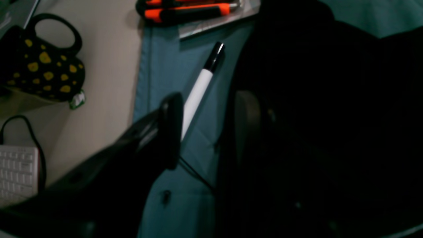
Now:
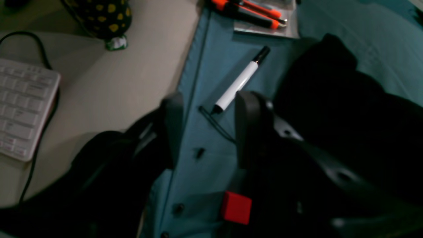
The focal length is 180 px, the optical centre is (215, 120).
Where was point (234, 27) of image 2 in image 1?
[179, 35]
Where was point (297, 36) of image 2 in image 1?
[258, 9]
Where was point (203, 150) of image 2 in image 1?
[169, 192]
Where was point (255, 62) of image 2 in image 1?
[207, 69]
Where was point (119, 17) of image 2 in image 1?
[63, 78]
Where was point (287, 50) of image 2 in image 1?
[248, 34]
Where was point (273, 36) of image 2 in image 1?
[227, 24]
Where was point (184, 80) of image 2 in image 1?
[138, 118]
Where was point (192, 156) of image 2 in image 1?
[160, 201]
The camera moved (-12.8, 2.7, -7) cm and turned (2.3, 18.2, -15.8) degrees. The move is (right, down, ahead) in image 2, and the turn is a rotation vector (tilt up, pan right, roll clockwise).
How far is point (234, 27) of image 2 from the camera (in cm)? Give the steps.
Match in image 1: (179, 35)
Lens distortion: small
Without the rotation = (179, 35) rotated by (-2.3, -18.2, 15.8) degrees = (143, 20)
Parallax in x = 143 - 234 = -91 px
Pixels from centre = 143 - 215 = -72 px
Depth = (focal length * move right - pixels from centre * move ahead) / parallax = (180 * (-12.8) - (-72) * (-7)) / (-91) = (-2304 - 504) / (-91) = -2808 / (-91) = 30.9 cm
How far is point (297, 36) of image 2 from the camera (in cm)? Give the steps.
Match in image 1: (258, 9)
Lens distortion: small
Without the rotation = (258, 9) rotated by (-2.3, -18.2, 15.8) degrees = (226, 31)
Parallax in x = 226 - 297 = -71 px
Pixels from centre = 226 - 215 = 11 px
Depth = (focal length * move right - pixels from centre * move ahead) / parallax = (180 * (-12.8) - 11 * (-7)) / (-71) = (-2304 - (-77)) / (-71) = -2227 / (-71) = 31.4 cm
